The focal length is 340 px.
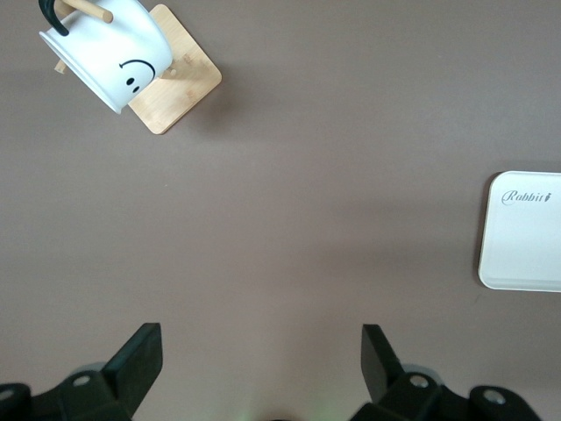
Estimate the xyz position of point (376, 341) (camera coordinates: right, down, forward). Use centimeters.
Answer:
(3.6, 4.9, 13.1)

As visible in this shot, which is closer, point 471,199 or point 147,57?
point 147,57

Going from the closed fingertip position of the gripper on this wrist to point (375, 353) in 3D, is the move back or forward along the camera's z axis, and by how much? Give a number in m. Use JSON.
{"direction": "back", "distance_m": 0.038}

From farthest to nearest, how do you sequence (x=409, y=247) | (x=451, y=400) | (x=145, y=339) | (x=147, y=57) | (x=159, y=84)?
(x=409, y=247)
(x=159, y=84)
(x=147, y=57)
(x=145, y=339)
(x=451, y=400)

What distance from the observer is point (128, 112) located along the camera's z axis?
0.606m

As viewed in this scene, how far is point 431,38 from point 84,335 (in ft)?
2.801

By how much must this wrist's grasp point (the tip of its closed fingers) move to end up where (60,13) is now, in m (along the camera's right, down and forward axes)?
(-0.187, -0.239, 0.133)

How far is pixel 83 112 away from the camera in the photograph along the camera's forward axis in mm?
608

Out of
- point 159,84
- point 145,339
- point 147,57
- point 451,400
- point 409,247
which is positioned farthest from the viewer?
point 409,247

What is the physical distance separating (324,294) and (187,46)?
50.9cm

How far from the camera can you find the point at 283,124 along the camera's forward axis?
60.5 cm

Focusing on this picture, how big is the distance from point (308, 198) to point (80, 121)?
1.436ft

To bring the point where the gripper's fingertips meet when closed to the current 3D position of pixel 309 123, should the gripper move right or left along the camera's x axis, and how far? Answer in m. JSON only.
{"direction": "right", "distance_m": 0.057}

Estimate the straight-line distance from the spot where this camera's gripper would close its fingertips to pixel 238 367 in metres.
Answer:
0.571

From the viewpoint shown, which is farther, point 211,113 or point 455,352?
point 455,352

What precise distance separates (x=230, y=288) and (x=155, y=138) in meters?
0.310

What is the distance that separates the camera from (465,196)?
0.617 metres

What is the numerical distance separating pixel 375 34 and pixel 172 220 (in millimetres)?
489

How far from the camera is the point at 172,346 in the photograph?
0.671 m

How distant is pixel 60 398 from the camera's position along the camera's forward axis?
98mm

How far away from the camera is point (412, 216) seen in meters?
0.624

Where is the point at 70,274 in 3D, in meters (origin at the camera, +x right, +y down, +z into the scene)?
(-0.413, 0.118, 0.653)

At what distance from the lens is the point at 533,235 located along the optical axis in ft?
2.042

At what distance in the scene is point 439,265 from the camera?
63.7 cm

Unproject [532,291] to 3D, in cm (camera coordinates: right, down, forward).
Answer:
(47.5, 14.7, 64.1)

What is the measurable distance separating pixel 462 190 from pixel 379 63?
0.272 metres

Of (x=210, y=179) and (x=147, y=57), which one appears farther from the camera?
(x=210, y=179)
